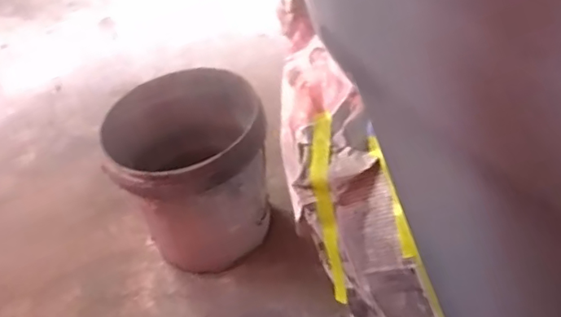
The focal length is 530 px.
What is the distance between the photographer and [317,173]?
0.534 m

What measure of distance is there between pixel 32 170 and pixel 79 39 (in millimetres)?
667

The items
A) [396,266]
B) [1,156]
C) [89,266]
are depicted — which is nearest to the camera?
[396,266]

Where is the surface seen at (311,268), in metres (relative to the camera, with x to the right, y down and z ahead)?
(0.060, 0.213, 1.033)

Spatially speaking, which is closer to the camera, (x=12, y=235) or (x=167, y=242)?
(x=167, y=242)

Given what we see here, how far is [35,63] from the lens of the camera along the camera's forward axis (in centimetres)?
181.6

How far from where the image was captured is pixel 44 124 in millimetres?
1491

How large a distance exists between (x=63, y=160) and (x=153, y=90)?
0.499 metres

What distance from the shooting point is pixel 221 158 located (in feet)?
2.888

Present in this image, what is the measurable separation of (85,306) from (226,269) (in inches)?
11.40

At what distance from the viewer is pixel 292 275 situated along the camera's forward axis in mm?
1036

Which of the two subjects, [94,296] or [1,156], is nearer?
[94,296]

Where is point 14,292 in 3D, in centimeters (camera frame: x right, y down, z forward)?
(-55.7, 28.1, 110.7)

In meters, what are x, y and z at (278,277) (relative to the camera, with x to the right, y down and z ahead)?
(-0.005, 0.233, 1.043)

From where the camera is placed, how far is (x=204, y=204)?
93.2cm

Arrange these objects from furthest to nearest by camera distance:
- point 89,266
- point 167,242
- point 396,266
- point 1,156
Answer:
point 1,156 > point 89,266 > point 167,242 > point 396,266

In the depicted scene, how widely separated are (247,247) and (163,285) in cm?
20.5

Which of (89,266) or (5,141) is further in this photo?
(5,141)

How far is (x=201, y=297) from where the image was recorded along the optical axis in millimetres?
1049

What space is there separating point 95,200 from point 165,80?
40.2 centimetres

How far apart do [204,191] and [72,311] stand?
404 millimetres

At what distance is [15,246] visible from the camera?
1.200 metres

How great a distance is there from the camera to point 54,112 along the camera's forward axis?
152.5 centimetres
